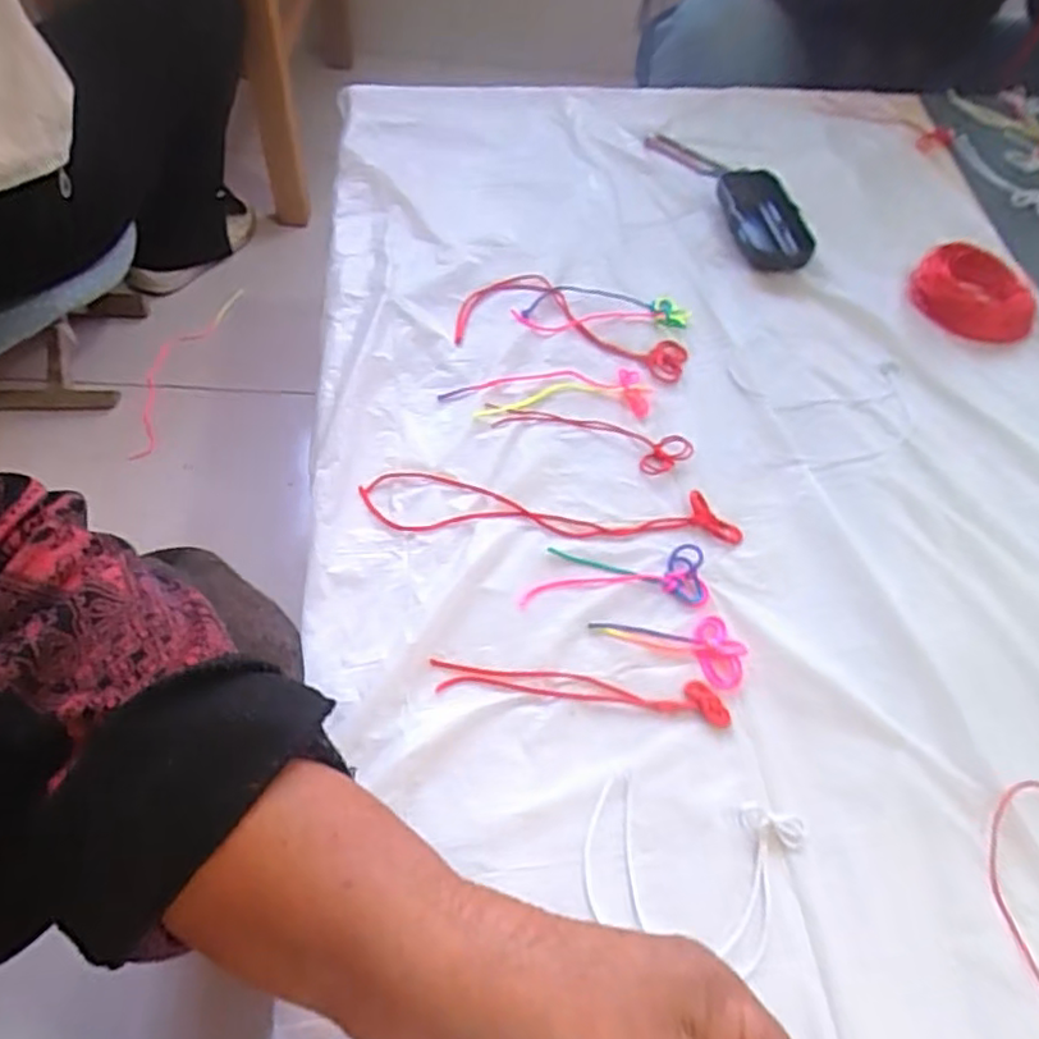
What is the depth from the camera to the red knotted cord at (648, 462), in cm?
47.9
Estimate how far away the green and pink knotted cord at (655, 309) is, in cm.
55.0
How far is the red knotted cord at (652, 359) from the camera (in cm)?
54.6
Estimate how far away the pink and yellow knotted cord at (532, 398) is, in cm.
49.7
